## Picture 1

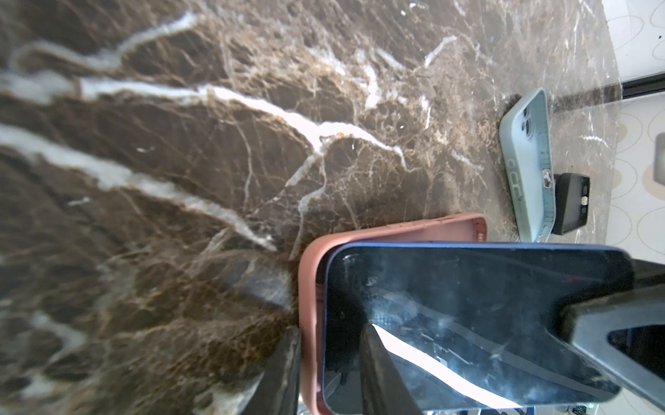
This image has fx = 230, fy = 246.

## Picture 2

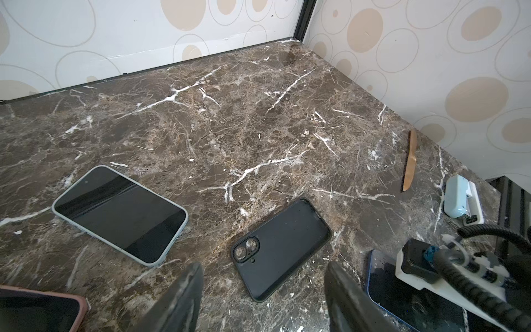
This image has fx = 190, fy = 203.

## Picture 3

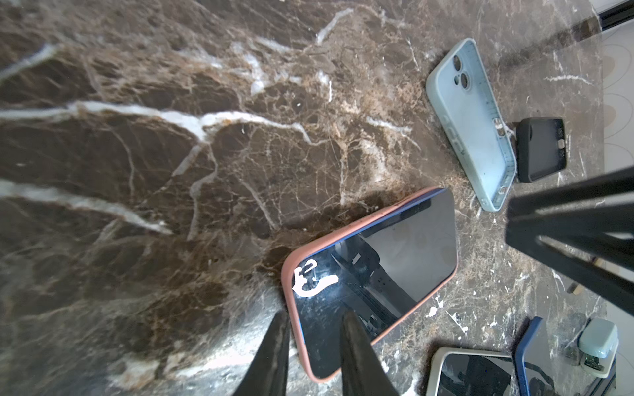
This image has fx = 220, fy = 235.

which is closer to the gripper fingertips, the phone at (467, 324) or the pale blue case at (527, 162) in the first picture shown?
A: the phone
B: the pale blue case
A
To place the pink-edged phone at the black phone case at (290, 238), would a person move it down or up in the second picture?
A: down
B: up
B
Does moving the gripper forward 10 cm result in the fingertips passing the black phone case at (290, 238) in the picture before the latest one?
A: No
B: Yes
A
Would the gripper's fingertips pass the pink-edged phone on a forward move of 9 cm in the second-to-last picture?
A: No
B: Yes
B
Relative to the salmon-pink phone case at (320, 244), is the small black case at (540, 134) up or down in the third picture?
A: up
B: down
A
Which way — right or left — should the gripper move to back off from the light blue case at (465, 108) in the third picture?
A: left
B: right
A
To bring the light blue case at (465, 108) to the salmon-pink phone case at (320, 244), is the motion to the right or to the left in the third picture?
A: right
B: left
B
